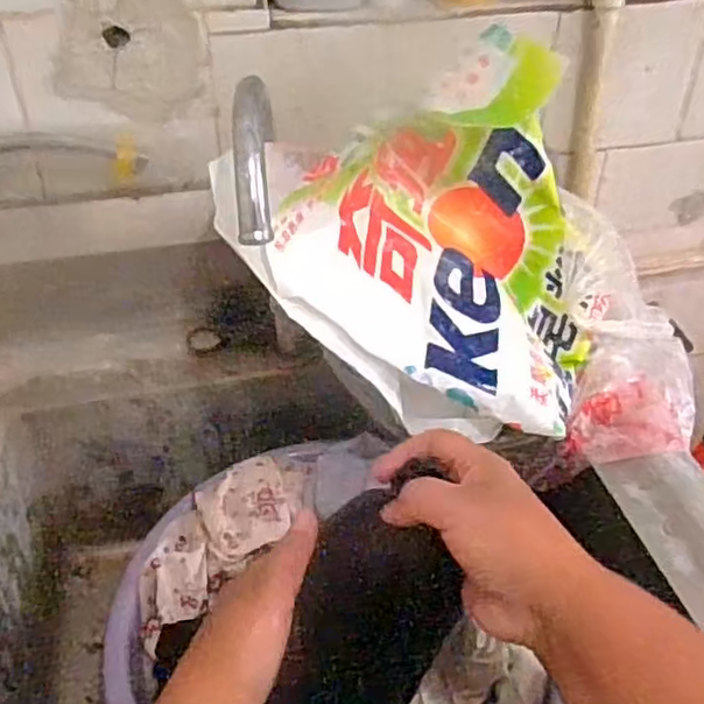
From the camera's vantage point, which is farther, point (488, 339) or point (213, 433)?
point (213, 433)

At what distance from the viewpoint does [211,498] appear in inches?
23.22

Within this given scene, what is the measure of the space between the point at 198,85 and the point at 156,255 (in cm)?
15.5

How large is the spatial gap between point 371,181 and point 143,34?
0.213 m

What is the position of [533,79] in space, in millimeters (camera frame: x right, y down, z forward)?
(134, -202, 542)

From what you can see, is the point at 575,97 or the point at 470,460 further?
the point at 575,97

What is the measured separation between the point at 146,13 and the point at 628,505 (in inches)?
20.44

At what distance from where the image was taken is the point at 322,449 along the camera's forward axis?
0.643 m

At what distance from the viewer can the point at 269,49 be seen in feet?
1.974

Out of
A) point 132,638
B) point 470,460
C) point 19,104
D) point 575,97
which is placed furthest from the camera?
point 575,97

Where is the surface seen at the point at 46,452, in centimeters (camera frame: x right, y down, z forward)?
(-26.8, 8.8, 64.2)

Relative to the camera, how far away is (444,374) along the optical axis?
21.75 inches

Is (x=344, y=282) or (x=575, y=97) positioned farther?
(x=575, y=97)

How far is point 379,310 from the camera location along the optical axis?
556mm

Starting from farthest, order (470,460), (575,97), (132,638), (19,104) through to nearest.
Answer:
(575,97), (19,104), (132,638), (470,460)

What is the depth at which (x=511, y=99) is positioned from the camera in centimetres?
54.7

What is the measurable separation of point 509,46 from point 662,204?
32.3 cm

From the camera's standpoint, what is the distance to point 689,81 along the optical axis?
0.701 m

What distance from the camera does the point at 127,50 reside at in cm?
58.4

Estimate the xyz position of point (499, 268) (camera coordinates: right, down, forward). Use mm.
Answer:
(127, -72, 628)

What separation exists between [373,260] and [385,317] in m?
0.045

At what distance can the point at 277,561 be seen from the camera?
40.5 cm

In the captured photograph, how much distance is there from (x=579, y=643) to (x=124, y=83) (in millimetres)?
527
